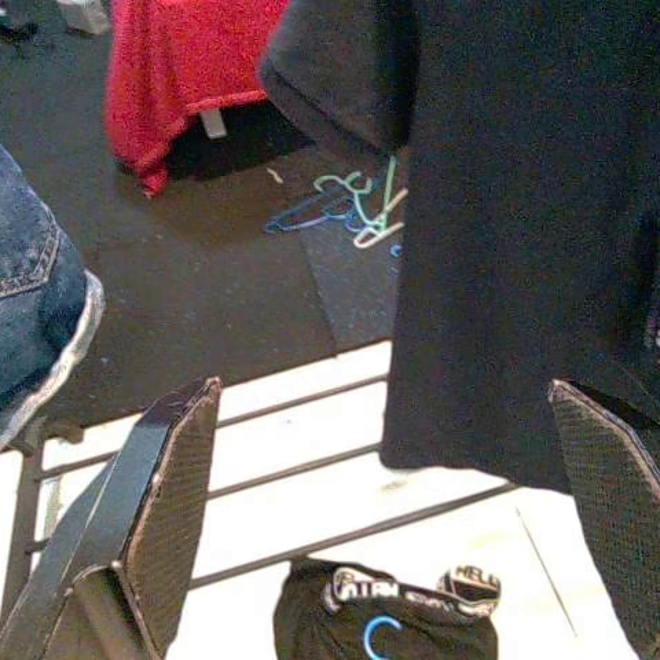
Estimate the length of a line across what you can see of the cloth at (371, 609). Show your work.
True size: about 26.0 cm
Endpoints: (277, 609), (469, 609)
Apparent size = 469 - 277 = 192 px
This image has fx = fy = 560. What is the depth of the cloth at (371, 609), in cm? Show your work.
Distance from the camera = focal length * true size / apparent size = 560 * 26.0 / 192 = 75.8 cm
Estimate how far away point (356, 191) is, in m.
1.268
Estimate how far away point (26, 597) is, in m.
0.070
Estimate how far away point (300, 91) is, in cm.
32.4
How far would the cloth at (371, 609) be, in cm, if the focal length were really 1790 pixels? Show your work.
Distance from the camera = focal length * true size / apparent size = 1790 * 26.0 / 192 = 242.4 cm
